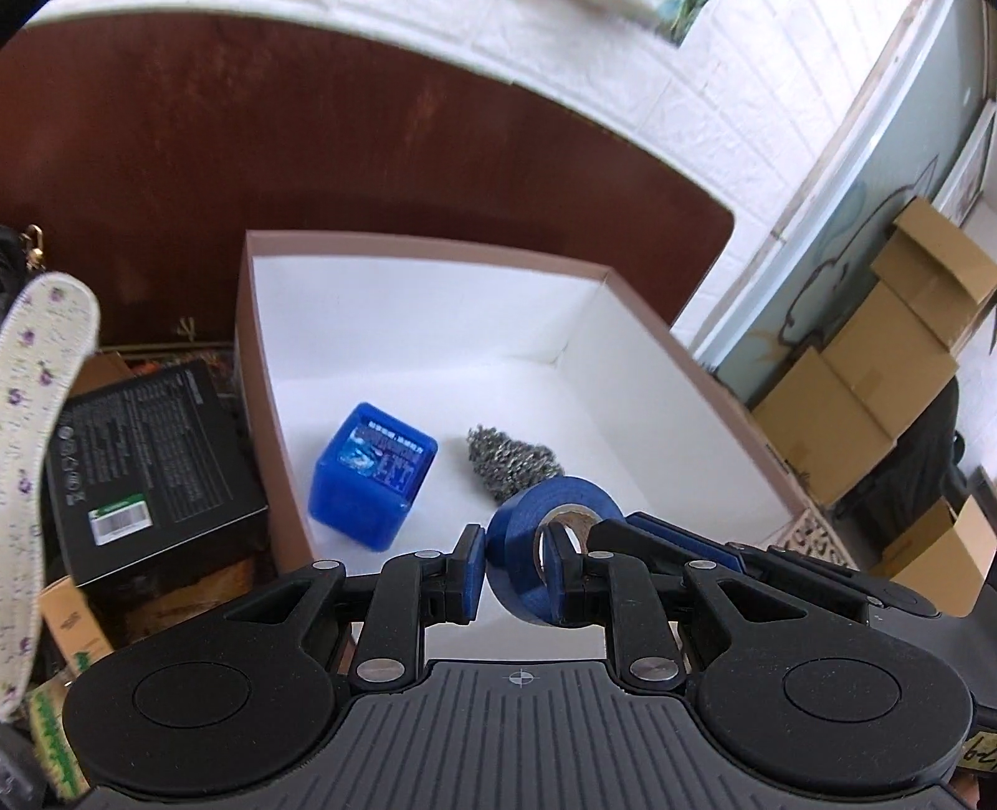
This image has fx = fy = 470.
Comparing how far the black carton at [156, 462] and the open pink box at [624, 324] are from the camera, the nearer is the black carton.
The blue cube at [372, 477] is roughly 5.3cm across.
In terms of distance to the camera, between the steel scourer at [508, 465] and the blue tape roll at [527, 549] the larger belongs to the steel scourer.
The camera sees the blue cube at [372, 477] at a depth of 22.8cm.
